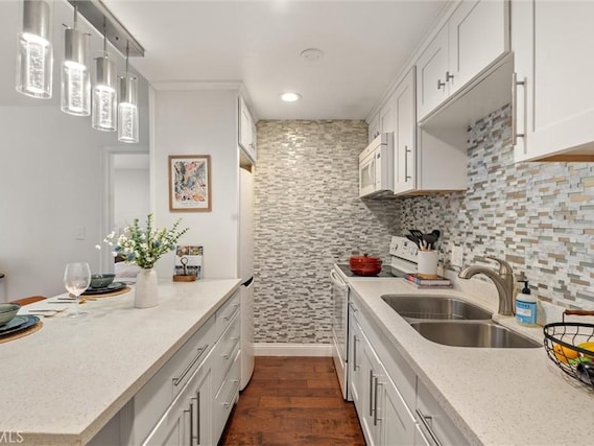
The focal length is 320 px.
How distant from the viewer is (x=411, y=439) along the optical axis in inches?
41.7

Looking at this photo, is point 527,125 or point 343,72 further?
point 343,72

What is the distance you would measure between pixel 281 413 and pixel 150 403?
1.50m

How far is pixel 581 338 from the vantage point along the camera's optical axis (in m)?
1.03

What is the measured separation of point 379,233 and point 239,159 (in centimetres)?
156

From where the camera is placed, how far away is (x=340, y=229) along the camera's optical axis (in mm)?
3223

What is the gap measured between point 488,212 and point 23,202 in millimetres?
3931

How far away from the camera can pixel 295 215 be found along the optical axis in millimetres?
3221

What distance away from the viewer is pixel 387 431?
4.47 ft

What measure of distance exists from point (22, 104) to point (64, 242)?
1375 millimetres

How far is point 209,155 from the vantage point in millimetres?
2438

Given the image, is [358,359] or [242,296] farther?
[242,296]

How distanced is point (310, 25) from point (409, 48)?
622 millimetres

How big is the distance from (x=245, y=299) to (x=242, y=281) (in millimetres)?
159

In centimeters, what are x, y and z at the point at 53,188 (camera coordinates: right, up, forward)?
(-236, 33, 311)

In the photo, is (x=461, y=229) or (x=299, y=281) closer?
(x=461, y=229)

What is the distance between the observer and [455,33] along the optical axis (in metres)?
1.43

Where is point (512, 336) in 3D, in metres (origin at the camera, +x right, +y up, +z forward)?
(0.84, -0.45, 1.27)

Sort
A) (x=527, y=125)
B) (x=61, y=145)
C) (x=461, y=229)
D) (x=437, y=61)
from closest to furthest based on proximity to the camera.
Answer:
(x=527, y=125)
(x=437, y=61)
(x=461, y=229)
(x=61, y=145)

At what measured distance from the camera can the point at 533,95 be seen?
3.10ft

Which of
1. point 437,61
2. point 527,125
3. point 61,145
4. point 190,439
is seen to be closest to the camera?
point 527,125

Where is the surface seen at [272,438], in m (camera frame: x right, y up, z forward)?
(-0.15, -1.32, 1.97)

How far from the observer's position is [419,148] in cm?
193
